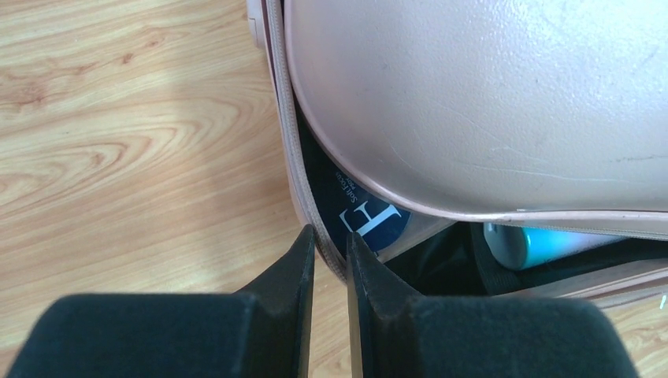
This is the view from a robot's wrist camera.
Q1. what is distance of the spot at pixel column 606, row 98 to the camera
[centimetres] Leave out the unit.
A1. 9.6

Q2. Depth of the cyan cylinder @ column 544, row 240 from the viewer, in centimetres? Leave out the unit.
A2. 18.9

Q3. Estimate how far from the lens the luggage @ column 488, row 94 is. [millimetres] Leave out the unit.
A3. 102

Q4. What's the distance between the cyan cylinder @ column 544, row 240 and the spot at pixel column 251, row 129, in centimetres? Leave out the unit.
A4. 21.0

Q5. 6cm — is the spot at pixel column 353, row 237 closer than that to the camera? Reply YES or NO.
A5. NO

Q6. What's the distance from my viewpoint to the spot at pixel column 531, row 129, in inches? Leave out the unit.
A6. 4.1

